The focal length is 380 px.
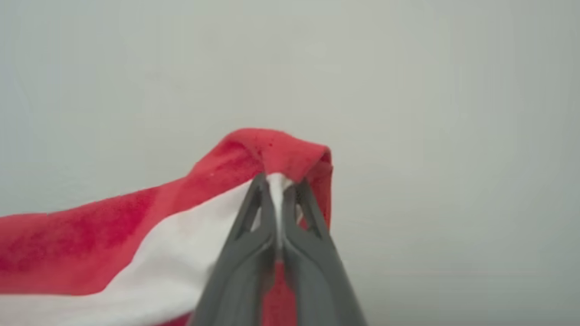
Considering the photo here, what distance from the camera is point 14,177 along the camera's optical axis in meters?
0.67

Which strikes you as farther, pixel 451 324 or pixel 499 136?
pixel 451 324

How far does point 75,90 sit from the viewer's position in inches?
22.46

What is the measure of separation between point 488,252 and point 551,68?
0.23m

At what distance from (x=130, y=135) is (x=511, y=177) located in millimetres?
520

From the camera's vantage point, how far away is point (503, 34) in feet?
1.29

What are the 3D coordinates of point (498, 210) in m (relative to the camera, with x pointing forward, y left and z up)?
(0.458, -0.253, -0.057)

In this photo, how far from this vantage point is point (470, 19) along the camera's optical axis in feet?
1.30

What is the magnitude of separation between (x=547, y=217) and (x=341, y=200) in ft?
0.80

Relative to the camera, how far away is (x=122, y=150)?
22.93 inches

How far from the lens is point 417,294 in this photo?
528 millimetres

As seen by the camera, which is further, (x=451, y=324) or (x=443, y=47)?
(x=451, y=324)

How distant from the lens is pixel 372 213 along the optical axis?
19.84 inches

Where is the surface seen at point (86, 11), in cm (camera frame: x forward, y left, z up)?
(52.1, 28.9, 21.7)

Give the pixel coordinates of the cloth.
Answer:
[32,265]

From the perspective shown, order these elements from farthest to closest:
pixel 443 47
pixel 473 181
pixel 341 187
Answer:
pixel 341 187 > pixel 473 181 > pixel 443 47

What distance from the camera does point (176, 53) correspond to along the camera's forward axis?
50.3cm

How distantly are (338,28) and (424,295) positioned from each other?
0.37 m
